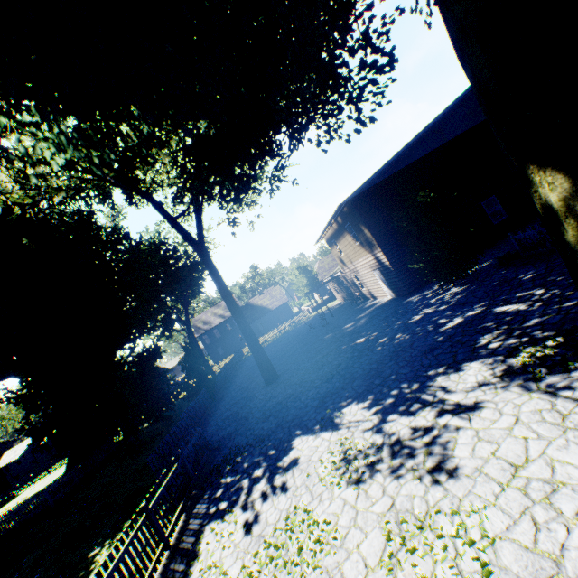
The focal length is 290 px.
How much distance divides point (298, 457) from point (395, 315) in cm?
992

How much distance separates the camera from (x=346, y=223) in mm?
20391

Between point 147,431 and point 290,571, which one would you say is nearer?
point 290,571

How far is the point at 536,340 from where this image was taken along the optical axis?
6.47 m

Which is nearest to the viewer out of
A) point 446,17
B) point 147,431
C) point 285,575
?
point 446,17

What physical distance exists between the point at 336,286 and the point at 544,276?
2490 cm

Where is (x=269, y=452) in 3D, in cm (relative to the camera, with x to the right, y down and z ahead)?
(-59, 499, 884)

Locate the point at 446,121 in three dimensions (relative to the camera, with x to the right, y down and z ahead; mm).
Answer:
(10029, -10661, 18391)

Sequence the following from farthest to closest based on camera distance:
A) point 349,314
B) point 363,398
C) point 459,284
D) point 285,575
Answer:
1. point 349,314
2. point 459,284
3. point 363,398
4. point 285,575

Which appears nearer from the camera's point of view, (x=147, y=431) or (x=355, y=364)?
(x=355, y=364)

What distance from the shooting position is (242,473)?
8531mm

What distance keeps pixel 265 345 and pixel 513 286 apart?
31.0 metres

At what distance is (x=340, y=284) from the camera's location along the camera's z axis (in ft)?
103

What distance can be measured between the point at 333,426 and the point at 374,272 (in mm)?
14415

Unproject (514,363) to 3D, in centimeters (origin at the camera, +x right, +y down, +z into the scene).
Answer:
(485, 160, 621)

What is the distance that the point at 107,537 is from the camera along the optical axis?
977 centimetres

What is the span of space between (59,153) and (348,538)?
10.9 meters

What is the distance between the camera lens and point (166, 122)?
485 inches

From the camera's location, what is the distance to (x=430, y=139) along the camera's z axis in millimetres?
18266

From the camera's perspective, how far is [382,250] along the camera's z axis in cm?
1772

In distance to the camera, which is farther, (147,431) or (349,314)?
(147,431)

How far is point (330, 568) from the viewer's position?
424 cm

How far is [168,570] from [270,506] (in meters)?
2.60
